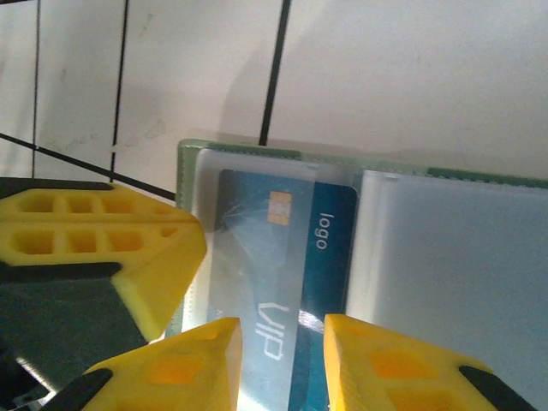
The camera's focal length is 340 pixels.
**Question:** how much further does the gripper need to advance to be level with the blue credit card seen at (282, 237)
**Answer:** It's 3.1 centimeters.

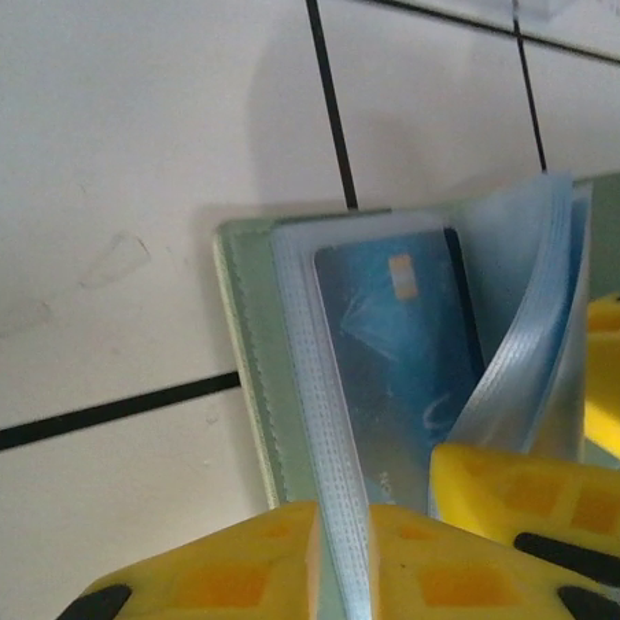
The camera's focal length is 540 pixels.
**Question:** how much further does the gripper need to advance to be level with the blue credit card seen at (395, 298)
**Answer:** It's 5.8 centimeters.

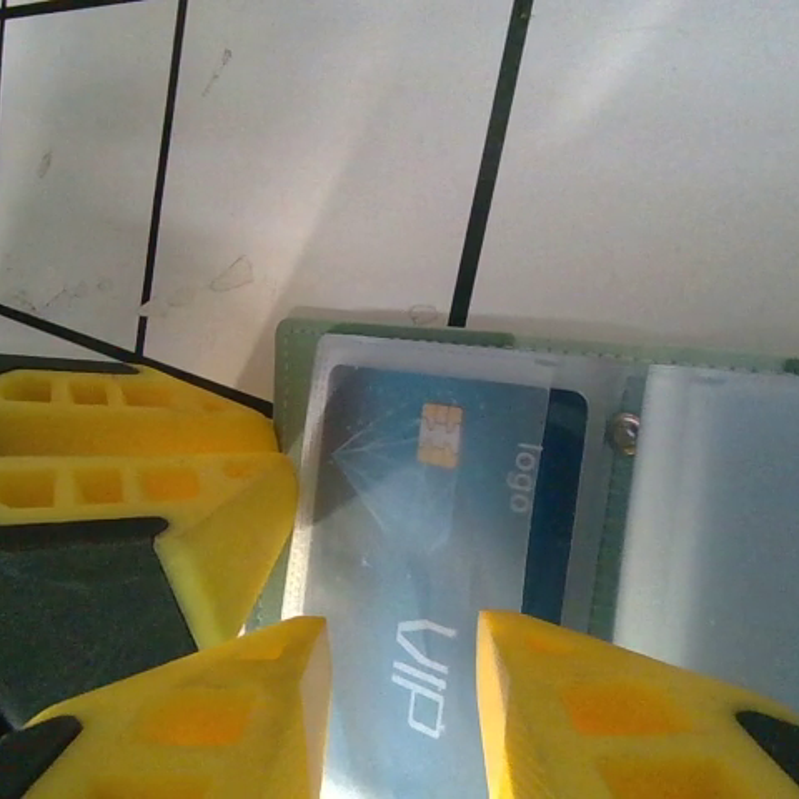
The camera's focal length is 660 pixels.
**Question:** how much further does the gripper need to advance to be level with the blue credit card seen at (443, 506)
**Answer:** It's 3.0 centimeters.

